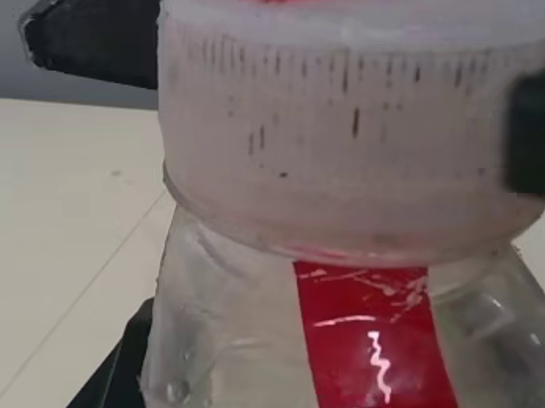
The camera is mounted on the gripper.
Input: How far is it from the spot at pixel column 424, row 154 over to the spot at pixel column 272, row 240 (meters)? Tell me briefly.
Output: Estimated: 0.017 m.
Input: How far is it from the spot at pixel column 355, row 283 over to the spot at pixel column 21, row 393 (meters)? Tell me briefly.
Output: Estimated: 0.310 m.
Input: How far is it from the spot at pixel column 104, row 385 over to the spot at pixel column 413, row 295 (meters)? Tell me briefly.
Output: Estimated: 0.036 m.
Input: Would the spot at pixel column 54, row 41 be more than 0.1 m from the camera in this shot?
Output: Nope.
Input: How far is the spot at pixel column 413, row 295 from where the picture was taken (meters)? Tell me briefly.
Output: Around 0.060 m.
